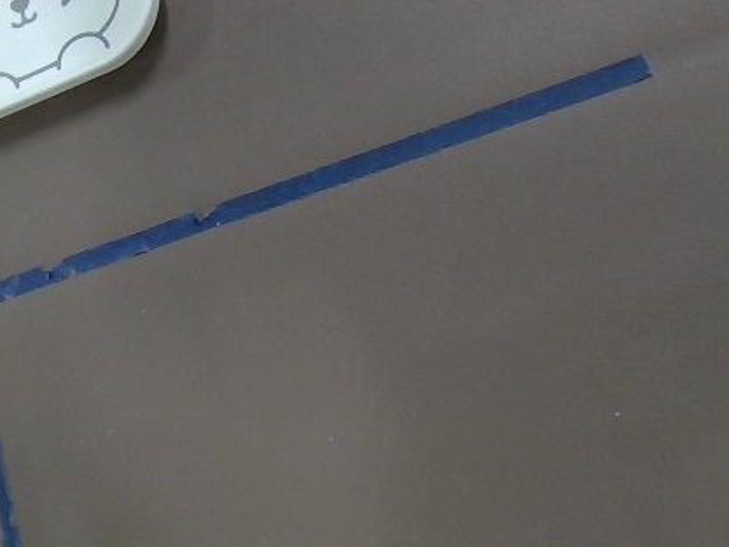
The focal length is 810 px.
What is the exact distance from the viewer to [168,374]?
0.357 metres

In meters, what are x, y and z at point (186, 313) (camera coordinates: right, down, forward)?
(-0.079, 0.018, 0.357)

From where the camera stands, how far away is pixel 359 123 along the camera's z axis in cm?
34.1

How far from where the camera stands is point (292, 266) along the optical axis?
1.132ft

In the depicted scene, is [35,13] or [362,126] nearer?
[362,126]

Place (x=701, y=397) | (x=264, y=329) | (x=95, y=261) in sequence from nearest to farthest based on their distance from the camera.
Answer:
(x=701, y=397) → (x=264, y=329) → (x=95, y=261)

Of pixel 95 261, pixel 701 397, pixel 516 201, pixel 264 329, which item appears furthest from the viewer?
pixel 95 261

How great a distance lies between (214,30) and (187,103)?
0.034 metres

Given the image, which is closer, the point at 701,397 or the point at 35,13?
the point at 701,397

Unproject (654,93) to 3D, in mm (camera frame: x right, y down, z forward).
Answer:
(111, -69, 310)

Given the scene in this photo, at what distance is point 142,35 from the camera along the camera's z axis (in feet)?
1.193

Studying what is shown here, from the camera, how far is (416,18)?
1.109ft

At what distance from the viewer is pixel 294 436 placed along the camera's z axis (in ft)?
1.114

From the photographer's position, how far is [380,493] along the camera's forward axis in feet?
1.076

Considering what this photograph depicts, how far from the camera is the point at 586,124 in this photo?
0.316 m

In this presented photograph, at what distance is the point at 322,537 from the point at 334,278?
10.8 centimetres

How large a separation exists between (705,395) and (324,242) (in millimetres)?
161

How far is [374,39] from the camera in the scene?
342 millimetres

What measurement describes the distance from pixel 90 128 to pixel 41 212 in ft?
0.150

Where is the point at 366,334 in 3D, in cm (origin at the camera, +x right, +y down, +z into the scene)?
(0.1, 2.5, 33.4)

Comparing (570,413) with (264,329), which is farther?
(264,329)

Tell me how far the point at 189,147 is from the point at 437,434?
0.544ft

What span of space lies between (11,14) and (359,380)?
0.242 metres
